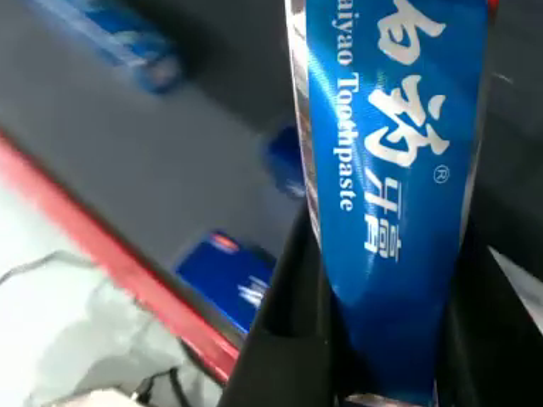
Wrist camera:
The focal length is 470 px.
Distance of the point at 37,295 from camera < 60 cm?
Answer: no
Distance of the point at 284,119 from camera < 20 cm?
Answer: no
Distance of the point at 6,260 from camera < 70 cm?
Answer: no
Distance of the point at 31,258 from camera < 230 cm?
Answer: yes
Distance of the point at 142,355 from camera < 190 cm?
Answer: yes
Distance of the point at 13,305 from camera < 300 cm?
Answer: yes
